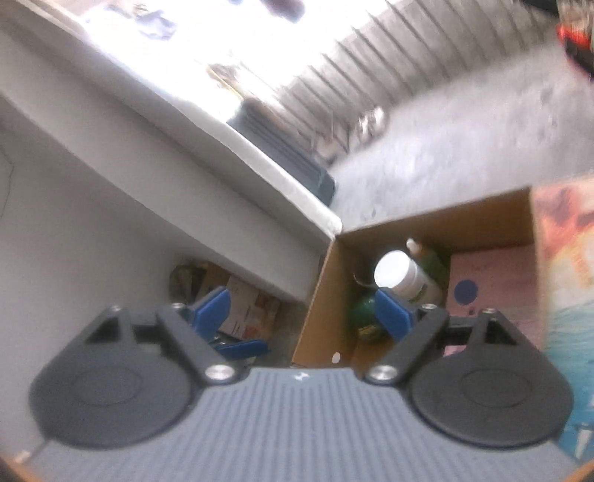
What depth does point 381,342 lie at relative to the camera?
0.402 metres

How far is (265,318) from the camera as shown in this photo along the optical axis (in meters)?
1.470

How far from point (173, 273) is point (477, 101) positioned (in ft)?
6.427

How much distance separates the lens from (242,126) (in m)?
1.423

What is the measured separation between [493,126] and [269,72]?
1665 millimetres

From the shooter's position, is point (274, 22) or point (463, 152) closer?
point (463, 152)

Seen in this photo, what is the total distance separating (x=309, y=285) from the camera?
1.434 meters

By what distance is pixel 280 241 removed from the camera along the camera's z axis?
4.467ft

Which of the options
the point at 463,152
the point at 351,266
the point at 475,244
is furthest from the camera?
the point at 463,152

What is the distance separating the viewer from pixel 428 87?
1601 mm

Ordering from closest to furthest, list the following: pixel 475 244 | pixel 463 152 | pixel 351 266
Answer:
pixel 475 244
pixel 351 266
pixel 463 152

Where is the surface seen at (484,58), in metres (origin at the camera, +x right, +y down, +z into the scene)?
(1.144, -1.068, 1.234)

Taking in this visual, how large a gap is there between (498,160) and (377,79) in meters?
1.153

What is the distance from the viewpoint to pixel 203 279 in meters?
1.303

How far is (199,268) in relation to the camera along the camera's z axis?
1.366m

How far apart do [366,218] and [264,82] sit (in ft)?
4.752

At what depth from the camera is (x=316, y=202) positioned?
1367mm

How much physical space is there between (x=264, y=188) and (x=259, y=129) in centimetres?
53.6

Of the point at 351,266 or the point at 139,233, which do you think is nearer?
the point at 351,266

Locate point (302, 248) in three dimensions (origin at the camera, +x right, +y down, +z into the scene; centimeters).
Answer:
(-1.6, 12.7, 144.1)

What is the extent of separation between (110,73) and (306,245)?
1267mm

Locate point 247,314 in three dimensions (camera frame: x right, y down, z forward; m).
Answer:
(-0.317, 0.487, 1.406)

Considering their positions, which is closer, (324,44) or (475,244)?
(475,244)
